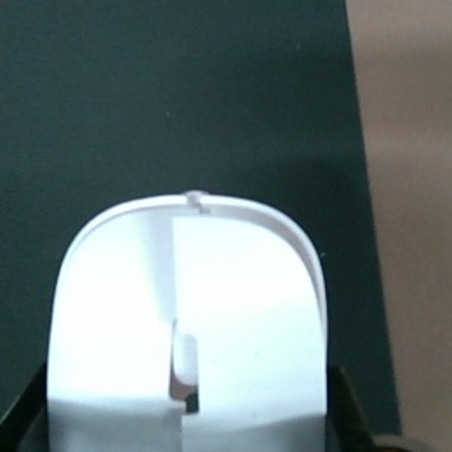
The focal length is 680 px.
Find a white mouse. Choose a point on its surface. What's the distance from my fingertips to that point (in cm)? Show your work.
Where the fingertips would meet: pixel (190, 420), depth ≈ 16.4 cm
White mouse: pixel (186, 402), depth ≈ 12.7 cm
Ahead = object depth - fingertip depth = 12.7 - 16.4 = -3.7 cm
Right of the fingertips ≈ 0.2 cm
Down from the fingertips ≈ -1.8 cm
Straight-line distance = sqrt(ahead^2 + right^2 + down^2) = sqrt((-3.7)^2 + 0.2^2 + (-1.8)^2) = 4.1 cm
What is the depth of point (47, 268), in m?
0.249
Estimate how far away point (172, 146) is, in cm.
24.0
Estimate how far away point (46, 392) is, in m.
0.141
